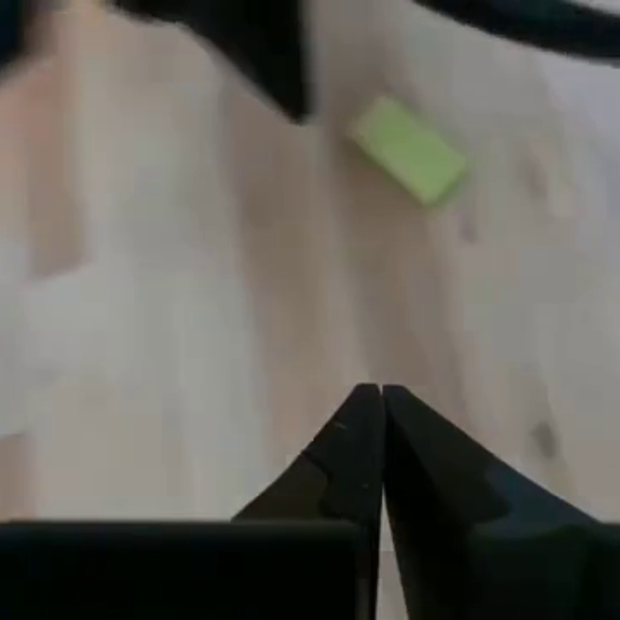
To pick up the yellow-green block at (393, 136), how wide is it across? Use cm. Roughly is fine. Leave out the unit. 2
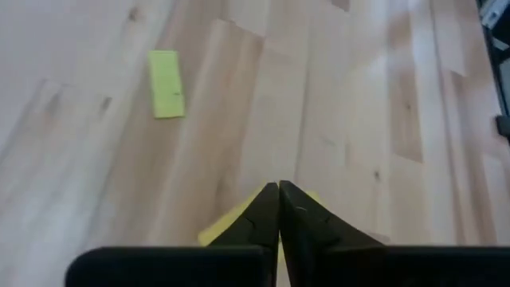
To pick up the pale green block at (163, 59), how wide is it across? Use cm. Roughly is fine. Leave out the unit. 2
